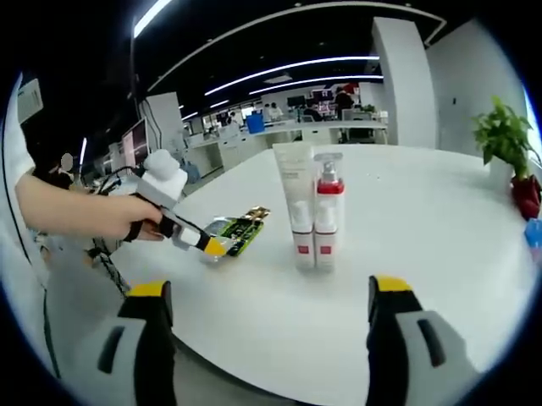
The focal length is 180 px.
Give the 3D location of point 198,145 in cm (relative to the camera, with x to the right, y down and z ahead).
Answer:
(-142.5, -113.1, 326.4)

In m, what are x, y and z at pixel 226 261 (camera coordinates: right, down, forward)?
(-0.081, 0.113, 0.316)

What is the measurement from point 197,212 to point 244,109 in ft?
18.652

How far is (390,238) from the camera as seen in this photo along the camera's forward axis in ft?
0.891

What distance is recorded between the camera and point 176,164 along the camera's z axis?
22.9 centimetres

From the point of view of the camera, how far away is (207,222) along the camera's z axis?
46.9cm

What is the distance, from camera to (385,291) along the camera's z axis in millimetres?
74

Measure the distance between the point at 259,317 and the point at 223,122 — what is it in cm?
578.6

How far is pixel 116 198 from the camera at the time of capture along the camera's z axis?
6.31 inches

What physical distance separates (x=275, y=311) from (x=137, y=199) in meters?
0.241

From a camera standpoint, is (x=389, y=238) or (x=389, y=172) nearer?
(x=389, y=238)

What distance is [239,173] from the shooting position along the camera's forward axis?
82.1 cm

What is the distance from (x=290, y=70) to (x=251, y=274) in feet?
19.139

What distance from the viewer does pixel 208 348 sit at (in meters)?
0.162

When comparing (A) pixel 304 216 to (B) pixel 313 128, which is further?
(B) pixel 313 128

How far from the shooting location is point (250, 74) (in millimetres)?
3989
